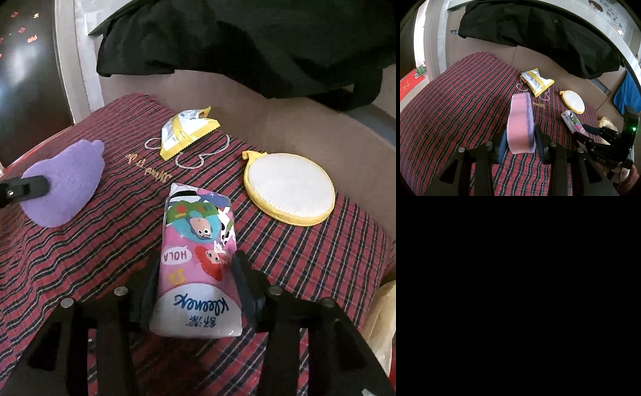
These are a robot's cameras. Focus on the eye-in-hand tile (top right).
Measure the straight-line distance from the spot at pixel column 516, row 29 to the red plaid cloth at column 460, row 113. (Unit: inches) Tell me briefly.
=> Around 11.7 inches, point to point.
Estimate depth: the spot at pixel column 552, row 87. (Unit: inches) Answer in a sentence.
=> The depth is 12.9 inches.
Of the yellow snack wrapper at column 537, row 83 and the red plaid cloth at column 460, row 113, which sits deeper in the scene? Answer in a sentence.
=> The yellow snack wrapper is deeper.
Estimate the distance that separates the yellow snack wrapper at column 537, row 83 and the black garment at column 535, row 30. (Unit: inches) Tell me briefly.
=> Just about 6.8 inches.
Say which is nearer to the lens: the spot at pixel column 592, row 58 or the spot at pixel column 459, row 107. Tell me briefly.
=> Going with the spot at pixel column 459, row 107.
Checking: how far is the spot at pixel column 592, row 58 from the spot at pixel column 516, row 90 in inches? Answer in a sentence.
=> My estimate is 10.2 inches.
